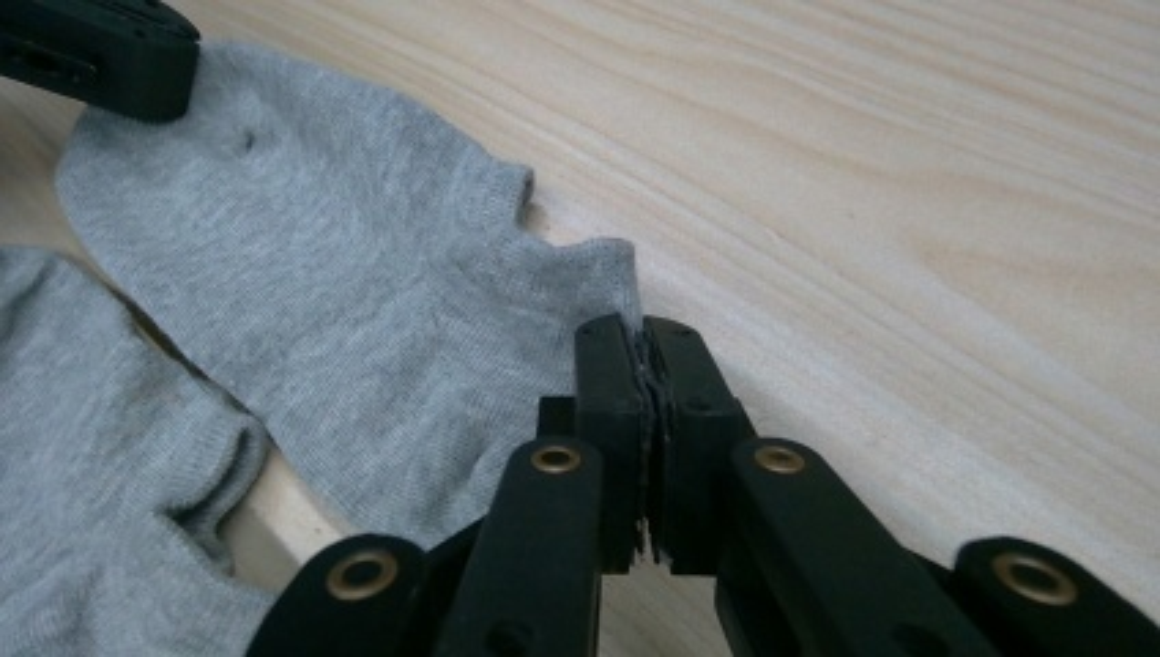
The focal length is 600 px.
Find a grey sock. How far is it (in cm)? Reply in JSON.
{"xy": [296, 220], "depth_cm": 14.4}
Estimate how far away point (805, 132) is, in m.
0.142
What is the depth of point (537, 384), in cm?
10.2
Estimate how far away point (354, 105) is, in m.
0.143
